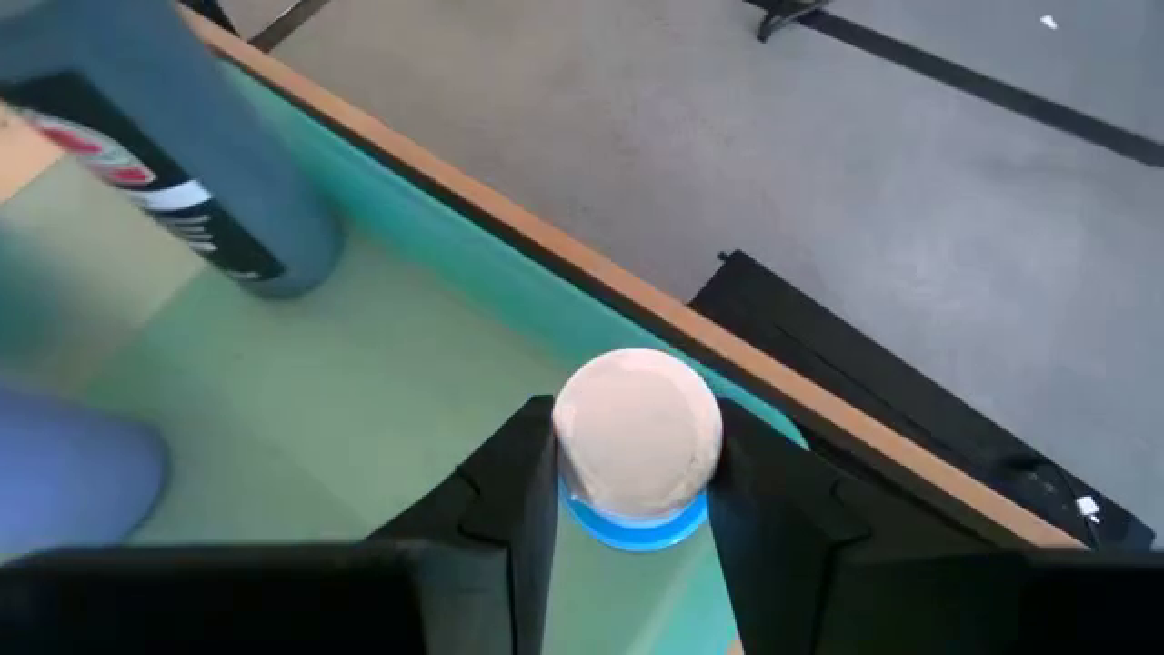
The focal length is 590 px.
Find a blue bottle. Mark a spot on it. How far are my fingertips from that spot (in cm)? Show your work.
Where the fingertips would meet: pixel (636, 423), depth ≈ 10.9 cm
Blue bottle: pixel (228, 155), depth ≈ 18.2 cm
Ahead = object depth - fingertip depth = 18.2 - 10.9 = 7.3 cm
Right of the fingertips ≈ -11.9 cm
Down from the fingertips ≈ -7.0 cm
Total distance = √(ahead² + right² + down²) = √(7.3² + (-11.9)² + (-7.0)²) = 15.6 cm
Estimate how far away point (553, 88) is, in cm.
138.4
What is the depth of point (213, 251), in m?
0.21
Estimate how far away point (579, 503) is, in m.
0.10
